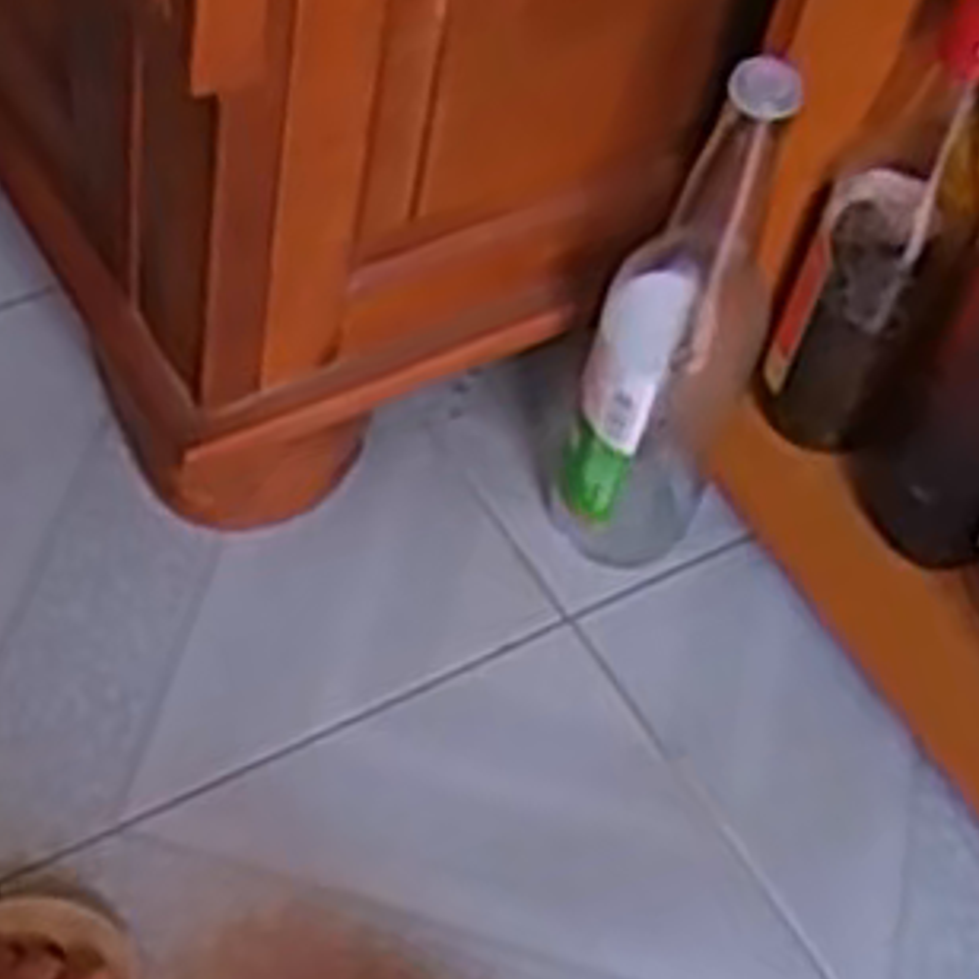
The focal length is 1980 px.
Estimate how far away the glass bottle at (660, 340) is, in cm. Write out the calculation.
Edges: (780, 56), (589, 556)
Actual span ≈ 23.5 cm
Span in the image = √((780 - 589)² + (556 - 56)²) = 535 px
Depth = focal length × actual span / span in the image = 1980 × 23.5 / 535 = 87.0 cm
